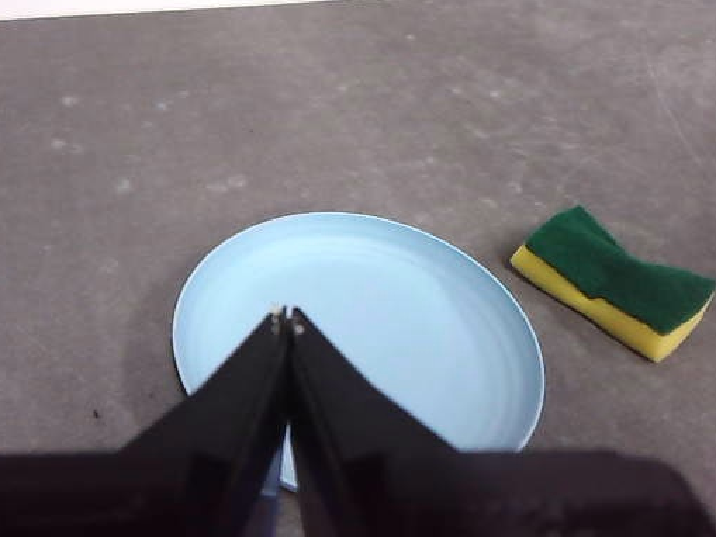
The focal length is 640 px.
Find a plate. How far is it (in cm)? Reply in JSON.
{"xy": [449, 347], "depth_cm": 37.6}
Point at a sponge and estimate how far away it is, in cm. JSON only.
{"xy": [649, 305], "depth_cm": 37.6}
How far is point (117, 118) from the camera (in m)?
0.566
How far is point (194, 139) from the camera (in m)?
0.551
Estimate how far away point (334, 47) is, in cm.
72.9
